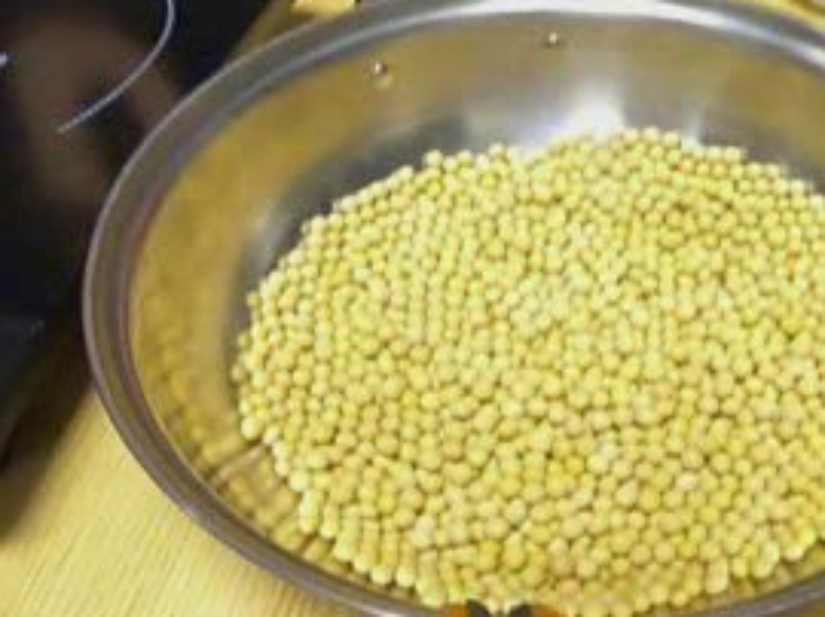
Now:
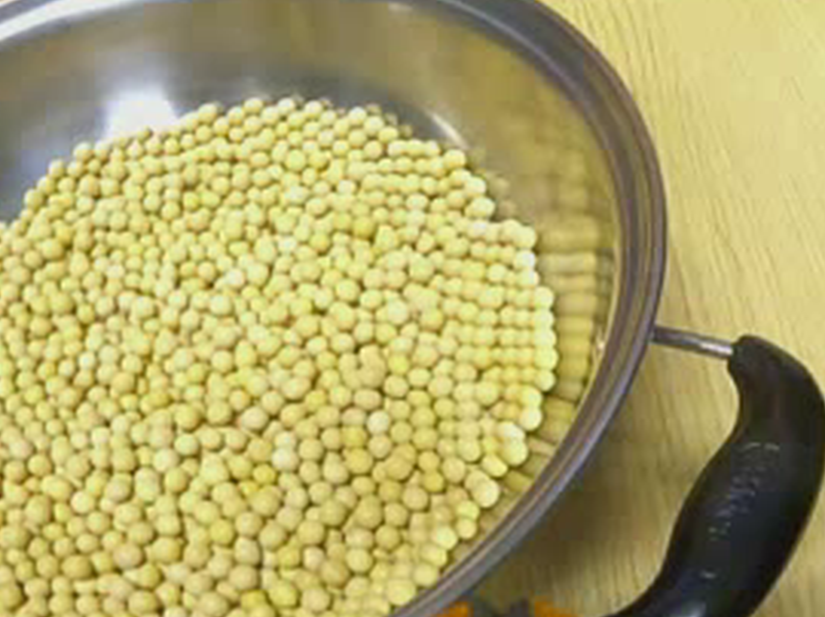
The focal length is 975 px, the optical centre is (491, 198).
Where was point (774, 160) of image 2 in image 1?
out of view
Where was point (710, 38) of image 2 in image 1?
out of view
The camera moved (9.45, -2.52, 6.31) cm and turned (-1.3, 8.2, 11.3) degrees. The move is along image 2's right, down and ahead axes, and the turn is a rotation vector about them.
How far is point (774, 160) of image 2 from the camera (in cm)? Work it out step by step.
Same point in image 1: out of view, so can't triangulate
Depth ≈ 30.9 cm
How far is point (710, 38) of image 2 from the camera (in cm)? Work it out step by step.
Same point in image 1: out of view, so can't triangulate
Depth ≈ 36.9 cm
